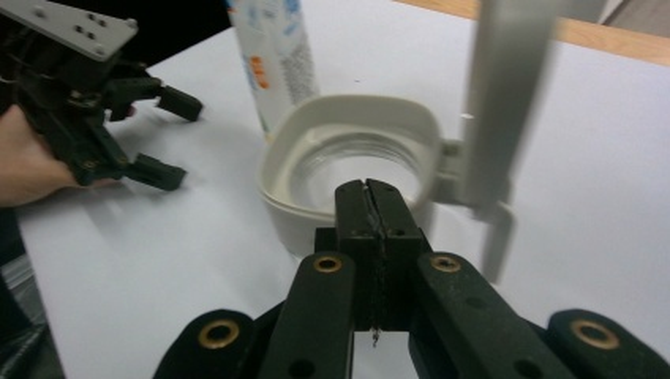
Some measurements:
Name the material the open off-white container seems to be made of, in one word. Plastic
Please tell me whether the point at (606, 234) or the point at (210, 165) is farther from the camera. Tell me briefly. I'd go with the point at (210, 165).
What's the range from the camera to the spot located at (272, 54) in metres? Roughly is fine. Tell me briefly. The camera is 0.17 m from the spot located at (272, 54).
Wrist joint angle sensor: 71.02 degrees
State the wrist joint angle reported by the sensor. The wrist joint angle is 71.02 degrees.
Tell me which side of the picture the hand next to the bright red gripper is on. The hand is on the left, but the gripper next to it is black, not bright red.
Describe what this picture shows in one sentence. A black gripper points at an open off-white container on a white surface, with a patterned white item behind it and a hand beside another black gripper on the left.
